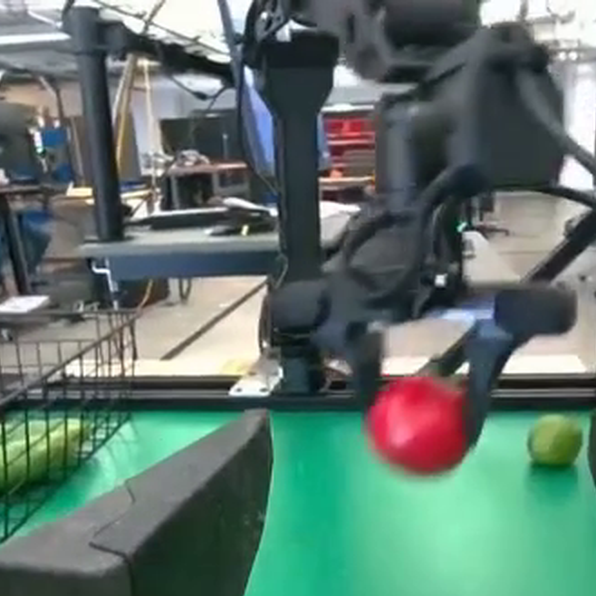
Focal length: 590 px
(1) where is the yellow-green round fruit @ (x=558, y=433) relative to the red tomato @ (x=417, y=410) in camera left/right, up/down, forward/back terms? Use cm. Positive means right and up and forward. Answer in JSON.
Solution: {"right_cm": 14.1, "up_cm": -4.5, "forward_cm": 17.4}
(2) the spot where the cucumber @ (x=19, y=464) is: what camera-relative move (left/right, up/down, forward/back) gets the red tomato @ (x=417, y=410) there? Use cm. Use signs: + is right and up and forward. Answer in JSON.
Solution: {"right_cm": -35.1, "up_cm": -7.2, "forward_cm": 16.3}
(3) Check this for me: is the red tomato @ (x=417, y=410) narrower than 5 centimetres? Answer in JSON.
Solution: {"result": false}
